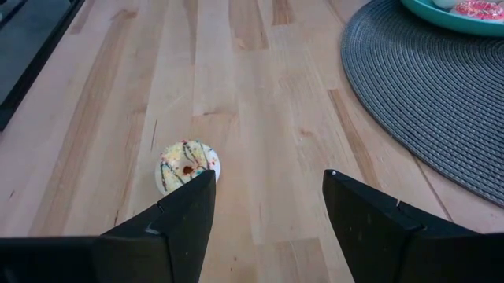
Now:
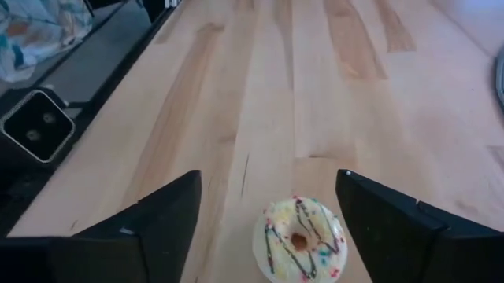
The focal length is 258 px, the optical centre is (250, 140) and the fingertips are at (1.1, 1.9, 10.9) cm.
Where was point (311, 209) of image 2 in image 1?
[193, 147]
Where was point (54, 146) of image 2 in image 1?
out of view
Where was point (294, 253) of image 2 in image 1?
[180, 176]
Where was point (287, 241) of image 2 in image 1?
[178, 171]
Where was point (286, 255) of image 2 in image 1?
[174, 178]
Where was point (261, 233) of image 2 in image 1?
[158, 168]
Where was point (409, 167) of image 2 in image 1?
[274, 112]
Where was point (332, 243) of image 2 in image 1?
[206, 165]
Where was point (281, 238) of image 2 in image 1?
[172, 169]
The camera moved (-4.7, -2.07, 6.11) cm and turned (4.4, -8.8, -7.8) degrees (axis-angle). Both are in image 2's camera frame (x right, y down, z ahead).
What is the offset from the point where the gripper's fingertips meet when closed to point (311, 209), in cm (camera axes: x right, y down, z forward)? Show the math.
Same point in image 1: (193, 147)
Lens distortion: small
With the camera's turn undone = (193, 147) rotated by (-4.4, 8.8, 7.8) degrees = (232, 161)
Parallax in x = 232 - 311 = -79 px
Pixels from centre = 232 - 250 = -18 px
Depth = (focal length * move right - pixels from centre * move ahead) / parallax = (258 * (-4.7) - (-18) * 6.11) / (-79) = (-1212.6 - (-109.98)) / (-79) = -1102.62 / (-79) = 14.0 cm
Right of the camera = (x - centre x) * depth / focal length = (311 - 250) * 14.0 / 258 = 3.3 cm
Down from the camera = (y - centre y) * depth / focal length = (209 - 140) * 14.0 / 258 = 3.7 cm
Offset = (right, down, depth) - fingertips = (3.3, 3.7, 14.0) - (1.1, 1.9, 10.9) = (2.2, 1.8, 3.1) cm
Would the fingertips close on that exact spot? no
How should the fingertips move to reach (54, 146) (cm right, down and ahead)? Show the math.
Same point in image 1: out of view, so can't triangulate
Depth by eye ~ 20.4 cm
Right of the camera ~ -15.7 cm
Down from the camera ~ 0.5 cm
Offset = (right, down, depth) - fingertips = (-15.7, 0.5, 20.4) - (1.1, 1.9, 10.9) = (-16.8, -1.4, 9.5) cm
Would the fingertips close on that exact spot? no
